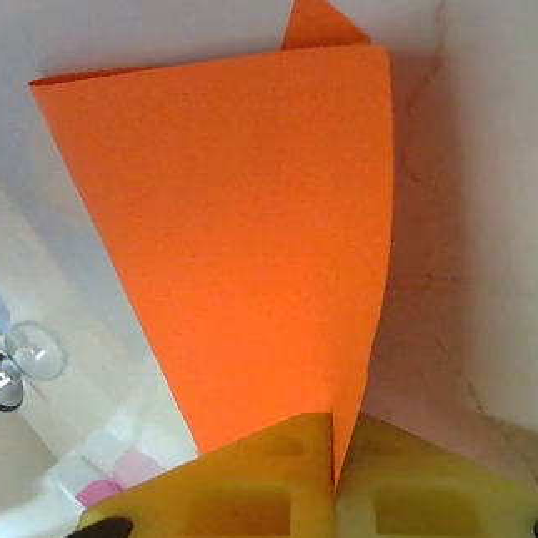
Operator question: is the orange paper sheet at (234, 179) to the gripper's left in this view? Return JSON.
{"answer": true}
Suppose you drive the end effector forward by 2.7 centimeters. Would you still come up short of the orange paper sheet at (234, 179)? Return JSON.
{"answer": false}
